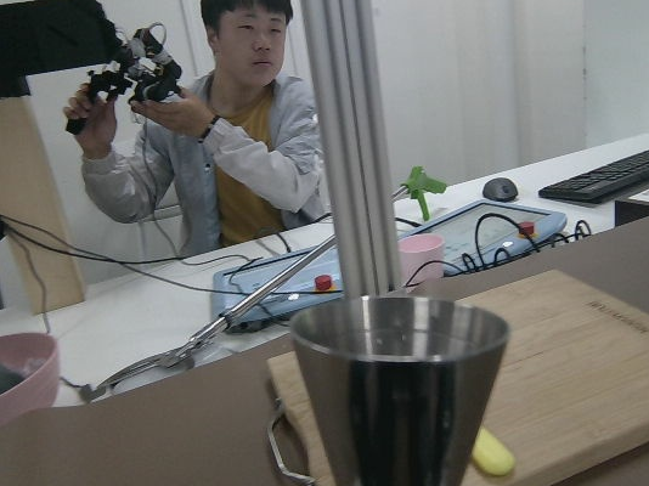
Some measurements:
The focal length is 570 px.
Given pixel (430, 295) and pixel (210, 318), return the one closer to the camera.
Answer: Pixel (430, 295).
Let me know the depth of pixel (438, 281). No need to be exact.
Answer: 662 millimeters.
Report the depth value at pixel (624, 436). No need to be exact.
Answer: 373 millimeters.
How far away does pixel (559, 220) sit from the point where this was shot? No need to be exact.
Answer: 989 millimeters.
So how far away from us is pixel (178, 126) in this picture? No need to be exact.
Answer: 1154 millimeters.
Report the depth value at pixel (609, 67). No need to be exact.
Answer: 2216 millimeters.
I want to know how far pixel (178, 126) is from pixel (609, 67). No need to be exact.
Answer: 1858 millimeters.
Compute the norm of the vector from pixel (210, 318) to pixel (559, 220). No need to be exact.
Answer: 628 millimeters.
